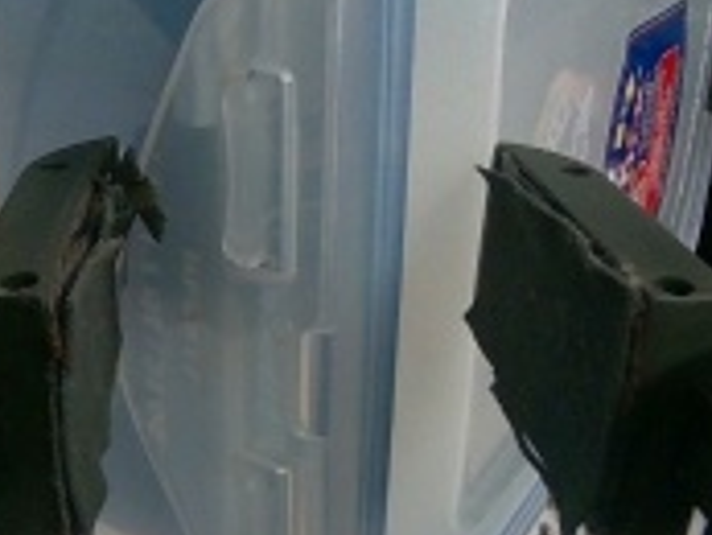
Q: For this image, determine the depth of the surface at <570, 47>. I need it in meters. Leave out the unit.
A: 0.172
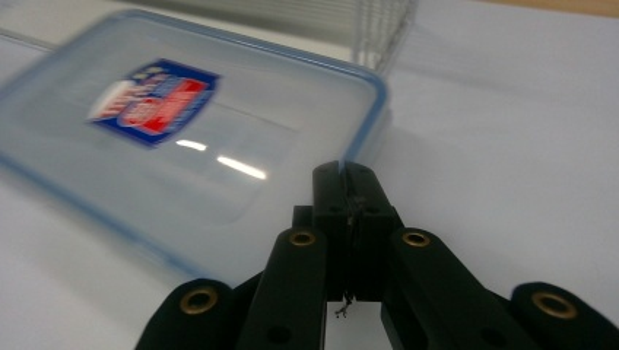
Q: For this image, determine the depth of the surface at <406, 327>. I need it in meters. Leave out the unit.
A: 0.066
